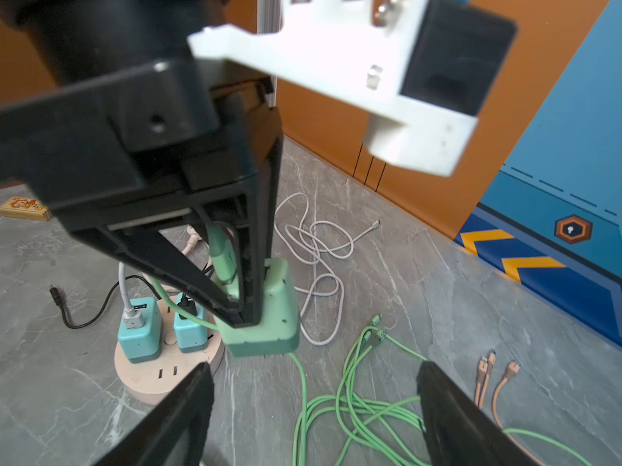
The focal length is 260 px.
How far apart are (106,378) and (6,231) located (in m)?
0.28

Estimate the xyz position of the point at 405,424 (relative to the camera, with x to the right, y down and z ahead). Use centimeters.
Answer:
(10.1, 19.2, 28.5)

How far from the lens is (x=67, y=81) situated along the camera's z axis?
0.224 feet

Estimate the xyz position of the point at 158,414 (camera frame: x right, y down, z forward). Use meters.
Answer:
(-0.040, 0.045, 0.071)

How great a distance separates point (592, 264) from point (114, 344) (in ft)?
2.24

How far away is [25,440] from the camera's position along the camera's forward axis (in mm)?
232

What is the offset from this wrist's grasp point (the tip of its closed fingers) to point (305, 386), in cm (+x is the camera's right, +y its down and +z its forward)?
(-0.6, 11.1, 19.9)

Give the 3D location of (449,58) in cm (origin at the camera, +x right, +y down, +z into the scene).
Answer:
(4.0, -4.8, 7.4)

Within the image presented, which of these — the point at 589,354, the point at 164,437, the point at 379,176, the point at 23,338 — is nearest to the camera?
the point at 164,437

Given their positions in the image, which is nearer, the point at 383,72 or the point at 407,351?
the point at 383,72

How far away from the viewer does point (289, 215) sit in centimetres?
49.7

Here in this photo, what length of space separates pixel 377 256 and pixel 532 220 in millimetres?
275

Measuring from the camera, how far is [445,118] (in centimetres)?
8.2

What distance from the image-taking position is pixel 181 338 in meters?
0.25

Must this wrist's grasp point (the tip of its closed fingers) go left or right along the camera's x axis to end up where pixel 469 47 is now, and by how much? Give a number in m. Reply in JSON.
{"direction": "right", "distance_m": 0.045}

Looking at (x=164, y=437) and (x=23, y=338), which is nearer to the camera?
(x=164, y=437)

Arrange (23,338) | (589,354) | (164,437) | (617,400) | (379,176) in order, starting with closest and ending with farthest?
(164,437) → (23,338) → (617,400) → (589,354) → (379,176)

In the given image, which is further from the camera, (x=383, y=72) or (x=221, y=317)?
(x=221, y=317)

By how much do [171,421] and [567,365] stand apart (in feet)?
1.67

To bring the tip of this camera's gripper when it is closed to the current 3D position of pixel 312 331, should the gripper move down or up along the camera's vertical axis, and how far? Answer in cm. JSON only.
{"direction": "down", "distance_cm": 7.2}

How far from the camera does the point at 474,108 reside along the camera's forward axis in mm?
81

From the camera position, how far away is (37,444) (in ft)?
0.76

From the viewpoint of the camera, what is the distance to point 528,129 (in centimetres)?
40.6

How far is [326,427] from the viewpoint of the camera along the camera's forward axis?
0.27m

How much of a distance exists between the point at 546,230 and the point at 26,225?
81.9 centimetres

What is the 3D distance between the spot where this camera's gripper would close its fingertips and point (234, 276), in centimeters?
6.0
